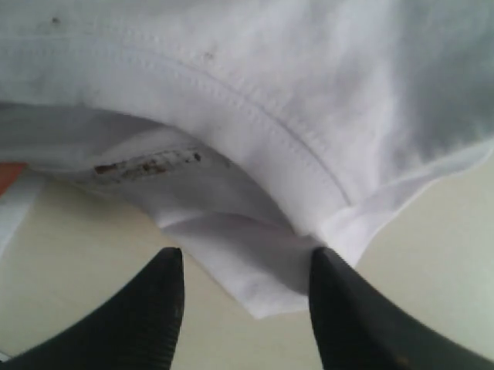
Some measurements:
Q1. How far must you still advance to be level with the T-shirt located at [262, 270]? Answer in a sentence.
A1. The forward offset of the T-shirt located at [262, 270] from the gripper's fingertips along the gripper's pointing direction is 20 millimeters.

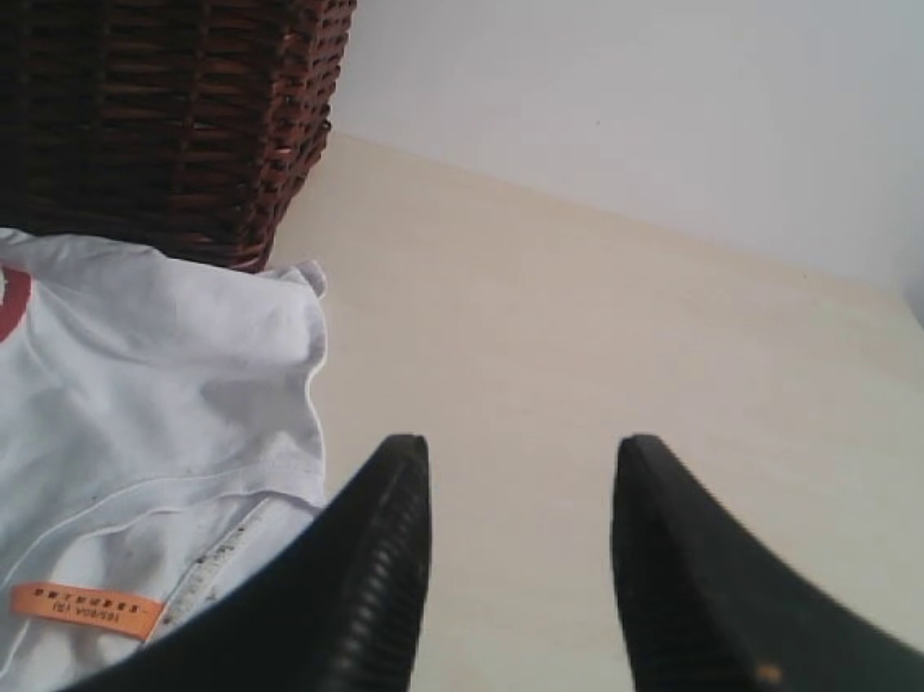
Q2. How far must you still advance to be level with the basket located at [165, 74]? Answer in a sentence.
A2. The forward offset of the basket located at [165, 74] from the gripper's fingertips along the gripper's pointing direction is 317 millimeters.

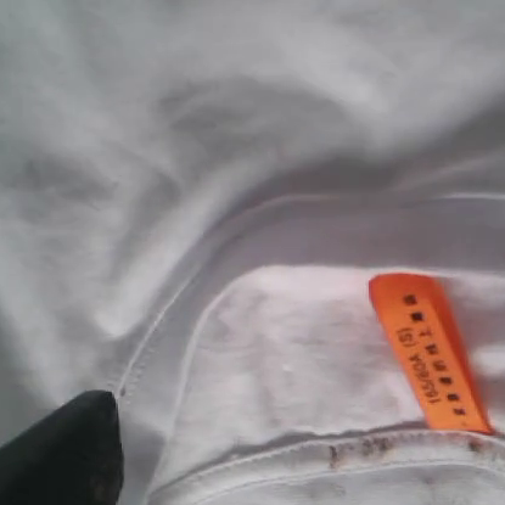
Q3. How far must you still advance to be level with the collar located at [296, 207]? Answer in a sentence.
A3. The forward offset of the collar located at [296, 207] from the gripper's fingertips along the gripper's pointing direction is 40 millimeters.

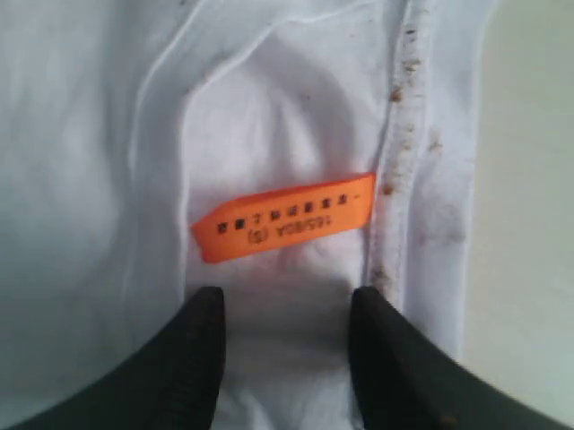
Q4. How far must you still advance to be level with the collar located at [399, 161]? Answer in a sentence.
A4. The forward offset of the collar located at [399, 161] from the gripper's fingertips along the gripper's pointing direction is 17 millimeters.

